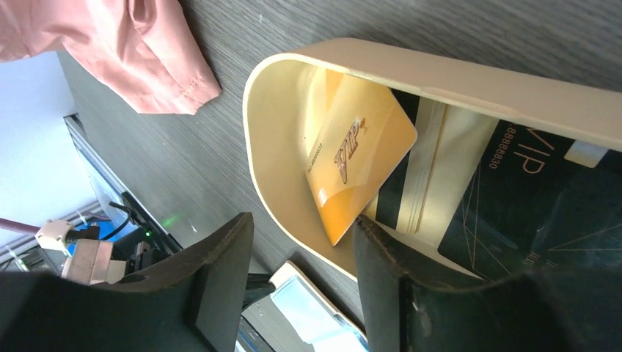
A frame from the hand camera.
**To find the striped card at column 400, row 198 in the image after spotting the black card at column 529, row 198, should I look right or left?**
Left.

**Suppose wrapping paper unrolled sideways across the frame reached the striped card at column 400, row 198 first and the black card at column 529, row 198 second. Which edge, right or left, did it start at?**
Left.

